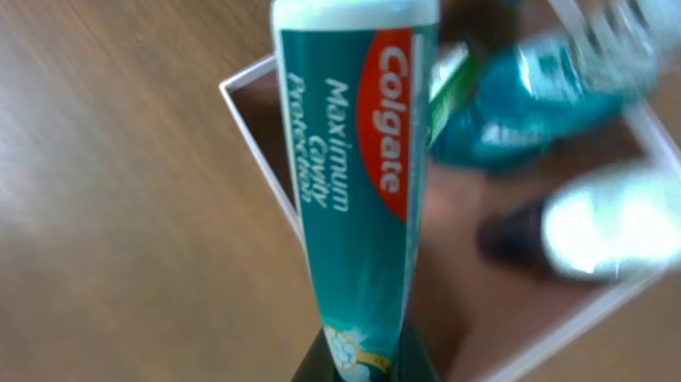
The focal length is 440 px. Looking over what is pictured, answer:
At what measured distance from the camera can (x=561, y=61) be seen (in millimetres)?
179

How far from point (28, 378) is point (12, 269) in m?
0.069

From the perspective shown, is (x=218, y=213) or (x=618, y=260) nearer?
(x=618, y=260)

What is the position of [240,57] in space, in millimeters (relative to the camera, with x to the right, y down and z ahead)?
(-72, -96, 314)

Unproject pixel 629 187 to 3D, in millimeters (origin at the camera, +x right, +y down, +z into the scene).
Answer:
(125, -1, 184)

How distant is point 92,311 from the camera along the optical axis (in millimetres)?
283

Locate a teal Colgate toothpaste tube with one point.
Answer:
[353,149]

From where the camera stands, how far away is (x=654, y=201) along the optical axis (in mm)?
176

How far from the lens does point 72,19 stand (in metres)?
0.310

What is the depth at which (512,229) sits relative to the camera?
290 millimetres

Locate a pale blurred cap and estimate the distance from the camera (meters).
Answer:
(598, 223), 0.197 meters

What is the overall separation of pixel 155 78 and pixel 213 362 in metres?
0.197

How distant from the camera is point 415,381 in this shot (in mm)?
67

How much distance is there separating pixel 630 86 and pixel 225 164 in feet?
0.776

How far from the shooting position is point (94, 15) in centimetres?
31.2

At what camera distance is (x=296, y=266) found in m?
0.295

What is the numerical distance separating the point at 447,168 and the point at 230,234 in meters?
0.157

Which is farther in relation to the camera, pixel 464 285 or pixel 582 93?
pixel 464 285

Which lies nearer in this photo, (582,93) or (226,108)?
(582,93)
